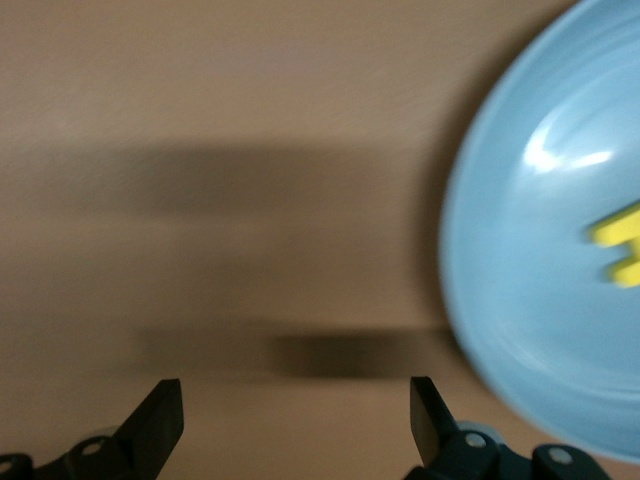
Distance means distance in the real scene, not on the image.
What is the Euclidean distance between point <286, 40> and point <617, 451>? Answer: 22.2 centimetres
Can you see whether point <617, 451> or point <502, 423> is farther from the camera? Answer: point <502, 423>
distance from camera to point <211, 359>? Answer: 19.2 centimetres
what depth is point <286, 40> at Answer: 15.9 centimetres
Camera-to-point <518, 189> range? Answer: 16.1 centimetres
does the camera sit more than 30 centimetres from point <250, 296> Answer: no
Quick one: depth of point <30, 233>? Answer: 18.4 centimetres
